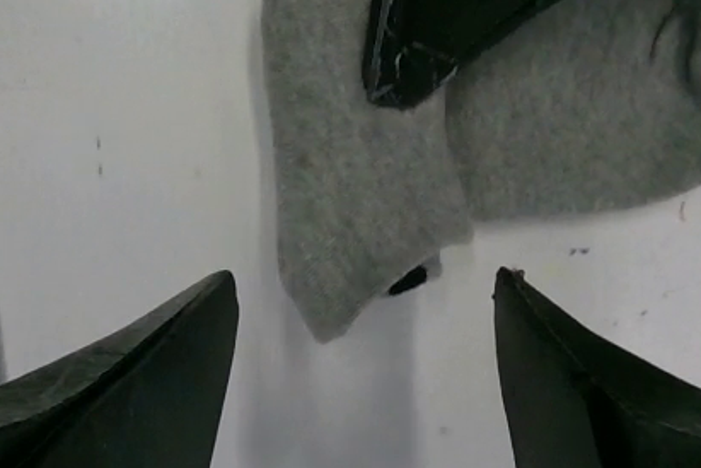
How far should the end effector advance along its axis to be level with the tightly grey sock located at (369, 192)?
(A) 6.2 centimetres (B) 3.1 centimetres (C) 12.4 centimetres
B
